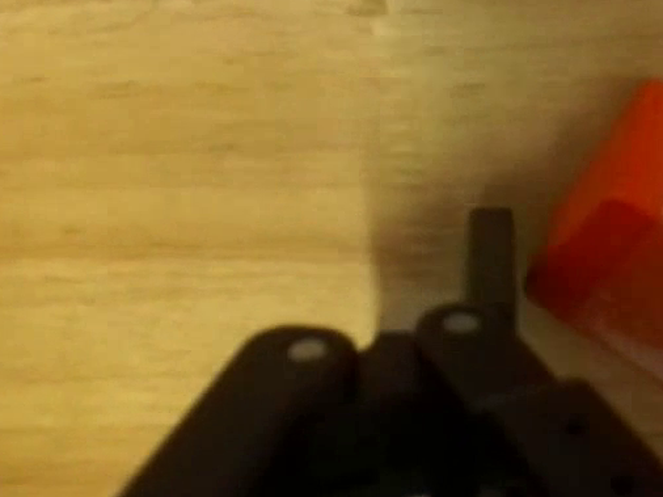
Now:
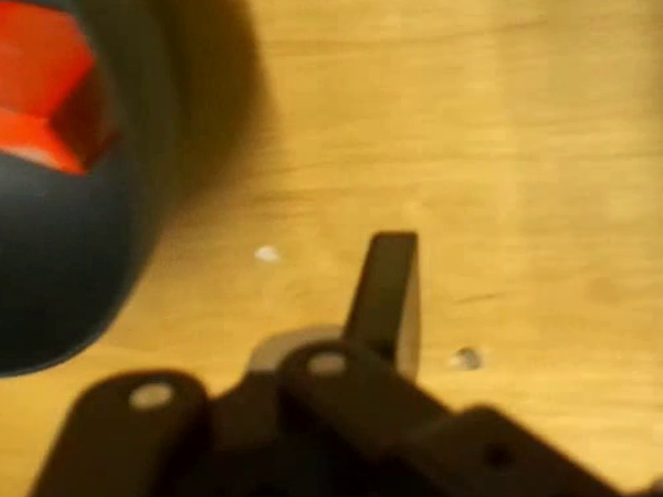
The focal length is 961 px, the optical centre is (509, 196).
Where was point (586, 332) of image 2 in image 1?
out of view
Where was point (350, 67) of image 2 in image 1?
out of view
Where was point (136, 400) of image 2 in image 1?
on the gripper
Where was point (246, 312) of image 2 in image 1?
out of view
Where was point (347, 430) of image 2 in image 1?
on the gripper
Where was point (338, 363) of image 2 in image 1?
on the gripper
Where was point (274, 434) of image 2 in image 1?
on the gripper
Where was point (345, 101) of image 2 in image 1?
out of view
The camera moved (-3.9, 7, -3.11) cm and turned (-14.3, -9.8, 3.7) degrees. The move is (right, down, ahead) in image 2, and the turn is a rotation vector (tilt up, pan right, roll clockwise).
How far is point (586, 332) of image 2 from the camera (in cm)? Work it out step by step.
Match in image 1: out of view, so can't triangulate
Estimated depth ≈ 30.2 cm
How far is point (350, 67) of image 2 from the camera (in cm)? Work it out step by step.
Match in image 1: out of view, so can't triangulate
Estimated depth ≈ 27.2 cm
